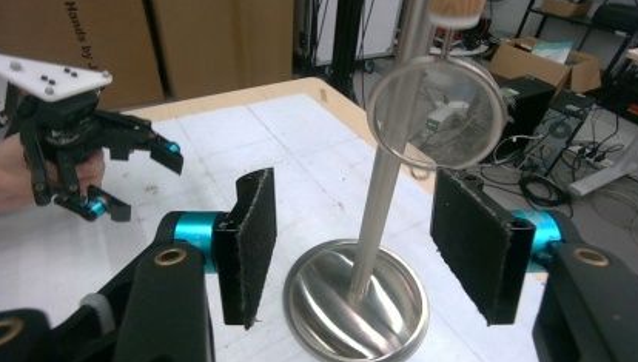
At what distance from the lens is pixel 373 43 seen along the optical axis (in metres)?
2.422

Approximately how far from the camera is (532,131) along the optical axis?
162.5 centimetres

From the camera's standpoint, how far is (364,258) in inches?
11.81

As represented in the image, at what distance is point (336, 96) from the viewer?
2.424ft

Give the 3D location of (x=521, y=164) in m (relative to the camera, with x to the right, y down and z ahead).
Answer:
(0.972, -0.081, 1.595)

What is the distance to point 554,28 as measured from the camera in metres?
2.593

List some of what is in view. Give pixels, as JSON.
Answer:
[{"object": "small mesh strainer", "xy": [436, 113]}]

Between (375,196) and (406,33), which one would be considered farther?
(375,196)

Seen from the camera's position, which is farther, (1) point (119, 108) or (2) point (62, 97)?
(1) point (119, 108)

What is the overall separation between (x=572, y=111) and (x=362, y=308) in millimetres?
1557

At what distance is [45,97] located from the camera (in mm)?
277

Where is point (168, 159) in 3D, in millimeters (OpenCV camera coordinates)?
(-164, -24, 365)

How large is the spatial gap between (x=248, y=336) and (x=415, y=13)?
289mm

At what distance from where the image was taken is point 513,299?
0.072 m

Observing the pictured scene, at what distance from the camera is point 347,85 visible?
1487 millimetres

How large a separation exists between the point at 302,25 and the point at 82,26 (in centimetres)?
115.5

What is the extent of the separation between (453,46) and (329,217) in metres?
2.648
